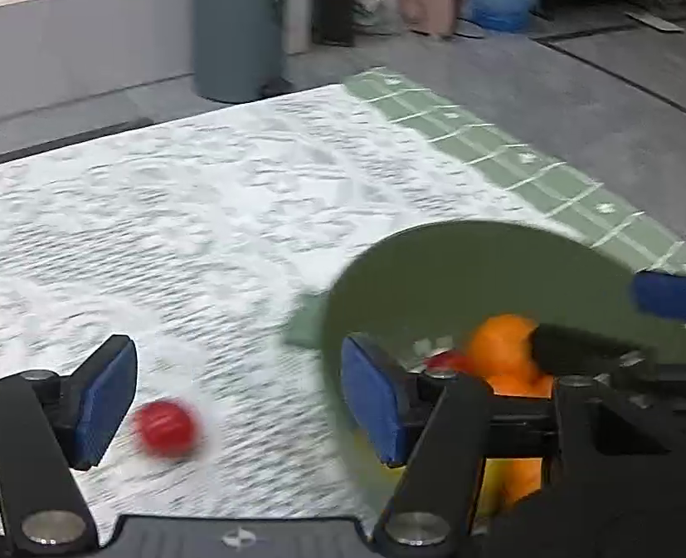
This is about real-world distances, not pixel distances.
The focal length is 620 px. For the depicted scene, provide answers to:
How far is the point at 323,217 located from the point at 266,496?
23.6cm

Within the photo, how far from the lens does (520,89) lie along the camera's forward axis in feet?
5.934

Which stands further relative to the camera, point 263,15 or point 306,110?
point 263,15

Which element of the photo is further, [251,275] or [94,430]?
[251,275]

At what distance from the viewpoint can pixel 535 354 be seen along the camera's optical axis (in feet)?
0.718

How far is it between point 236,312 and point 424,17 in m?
1.957

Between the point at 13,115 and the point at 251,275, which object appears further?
the point at 13,115

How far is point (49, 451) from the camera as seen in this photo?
7.5 cm

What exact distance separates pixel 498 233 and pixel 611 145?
56.72 inches

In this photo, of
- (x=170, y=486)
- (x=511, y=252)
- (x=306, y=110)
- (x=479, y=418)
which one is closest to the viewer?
(x=479, y=418)

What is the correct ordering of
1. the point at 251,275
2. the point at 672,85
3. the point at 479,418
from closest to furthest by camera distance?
the point at 479,418, the point at 251,275, the point at 672,85

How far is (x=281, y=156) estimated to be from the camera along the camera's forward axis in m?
0.529

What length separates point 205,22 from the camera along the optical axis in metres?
1.427

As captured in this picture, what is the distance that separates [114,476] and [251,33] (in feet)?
4.436

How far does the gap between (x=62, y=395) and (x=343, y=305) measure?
0.631 feet

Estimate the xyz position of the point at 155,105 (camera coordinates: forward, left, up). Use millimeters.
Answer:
(1504, 479, 444)

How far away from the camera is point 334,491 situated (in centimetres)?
29.1

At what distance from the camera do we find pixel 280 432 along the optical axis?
0.315m

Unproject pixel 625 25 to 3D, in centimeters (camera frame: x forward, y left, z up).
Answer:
(264.8, -144.2, 117.2)

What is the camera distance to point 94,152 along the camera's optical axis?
506mm

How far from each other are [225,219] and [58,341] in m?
0.160

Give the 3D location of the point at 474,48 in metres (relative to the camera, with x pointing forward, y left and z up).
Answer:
(2.057, -0.487, 0.791)

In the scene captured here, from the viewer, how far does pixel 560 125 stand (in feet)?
5.381
